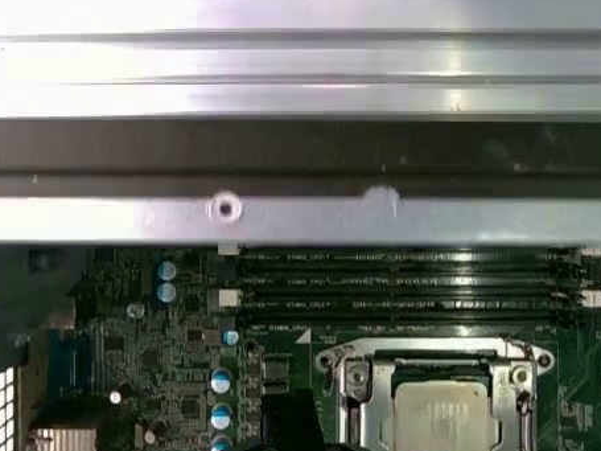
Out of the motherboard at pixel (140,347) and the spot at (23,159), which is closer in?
the spot at (23,159)
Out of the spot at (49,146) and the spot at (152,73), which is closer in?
the spot at (49,146)
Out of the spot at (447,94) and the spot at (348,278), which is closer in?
the spot at (348,278)
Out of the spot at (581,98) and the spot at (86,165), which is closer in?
the spot at (86,165)
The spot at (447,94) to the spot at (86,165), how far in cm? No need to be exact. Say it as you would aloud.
twenty-two centimetres
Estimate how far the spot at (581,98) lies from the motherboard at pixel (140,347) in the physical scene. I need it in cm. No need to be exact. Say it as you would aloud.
twenty-four centimetres
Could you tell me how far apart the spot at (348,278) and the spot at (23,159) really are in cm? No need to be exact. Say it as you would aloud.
seventeen centimetres
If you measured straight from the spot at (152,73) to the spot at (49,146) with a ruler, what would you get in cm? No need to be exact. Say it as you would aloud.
nineteen centimetres
